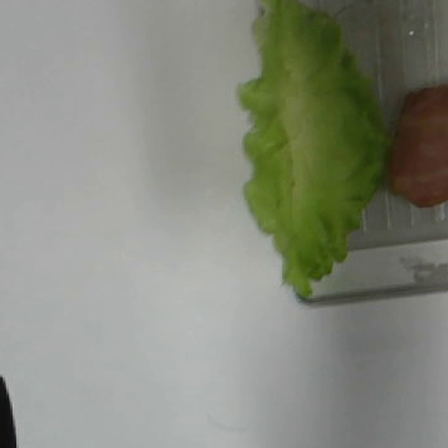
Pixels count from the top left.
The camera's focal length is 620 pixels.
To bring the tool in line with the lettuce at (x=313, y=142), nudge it right.
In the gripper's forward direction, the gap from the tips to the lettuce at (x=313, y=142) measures 15 cm.
